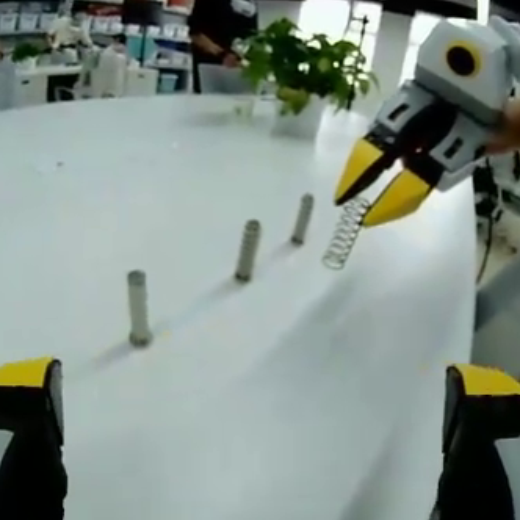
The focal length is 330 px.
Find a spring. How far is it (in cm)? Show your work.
Pixel: (348, 227)
Edges: (331, 268), (360, 197)
Span in the image = sqrt((360 - 331)**2 + (268 - 197)**2) = 77 px
Actual span ~ 5.1 cm
Depth = focal length * actual span / span in the image = 330 * 5.1 / 77 = 21.9 cm
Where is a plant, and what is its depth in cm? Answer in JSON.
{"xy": [309, 66], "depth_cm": 82.4}
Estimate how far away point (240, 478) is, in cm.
13.3
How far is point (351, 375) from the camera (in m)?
0.211
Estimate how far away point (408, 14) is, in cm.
397.2
